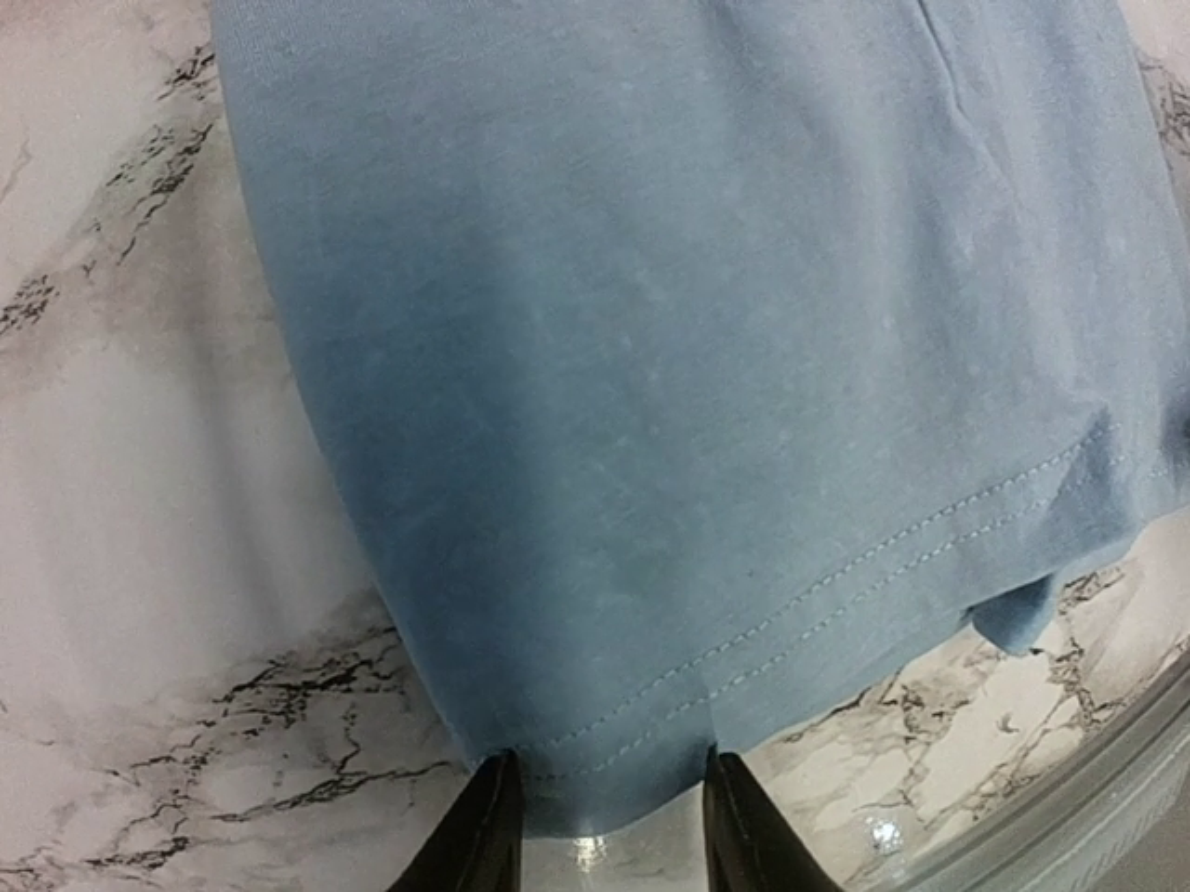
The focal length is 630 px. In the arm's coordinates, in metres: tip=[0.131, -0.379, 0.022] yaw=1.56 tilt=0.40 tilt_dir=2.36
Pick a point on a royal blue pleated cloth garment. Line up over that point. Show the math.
Royal blue pleated cloth garment: at (737, 339)
Spot straight below the gripper: (600, 760)
Offset right in the image ≈ 0.022 m
Offset up in the image ≈ 0.070 m
Image right, in the arm's axes = (cos(yaw), sin(yaw)) = (cos(1.56), sin(1.56)) = (0.011, 1.000)
Image up, in the arm's axes = (-sin(yaw), cos(yaw)) = (-1.000, 0.011)
Move = offset right · image right + offset up · image up = 0.022 · (0.011, 1.000) + 0.070 · (-1.000, 0.011) = (-0.070, 0.023) m
Target = tip + move = (0.131, -0.379) + (-0.070, 0.023) = (0.061, -0.356) m
Distance to move = √((-0.070)² + 0.023²) = 0.074 m
Lined up before moving (within 0.02 m)? 0.074 ≥ 0.02, so no
